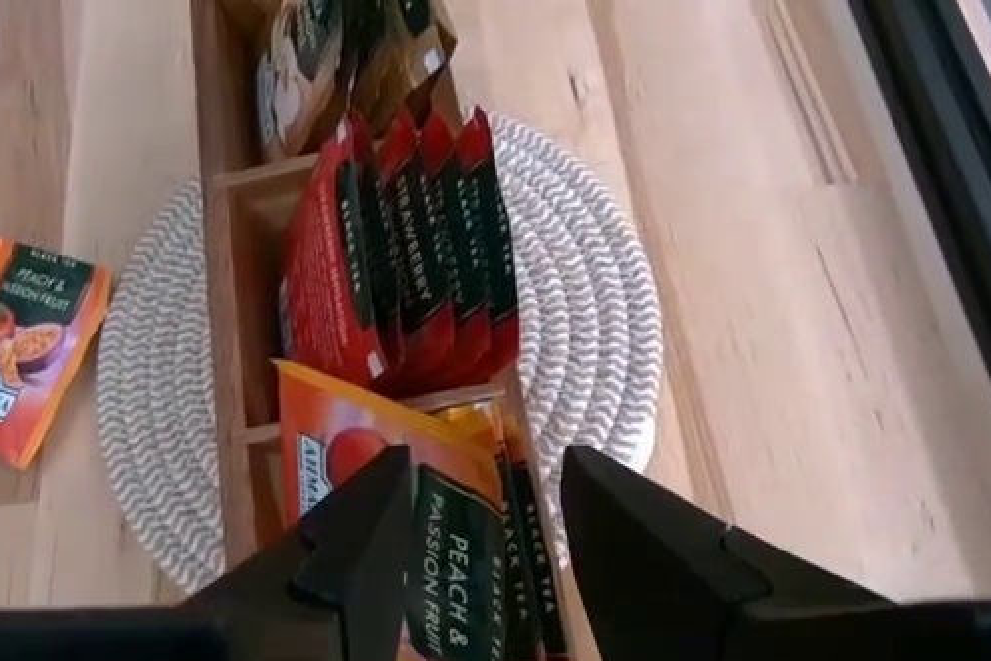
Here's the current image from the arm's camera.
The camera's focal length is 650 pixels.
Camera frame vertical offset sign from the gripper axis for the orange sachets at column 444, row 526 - down
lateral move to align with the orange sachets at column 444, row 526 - left: 9 mm
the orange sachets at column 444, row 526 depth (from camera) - 132 mm
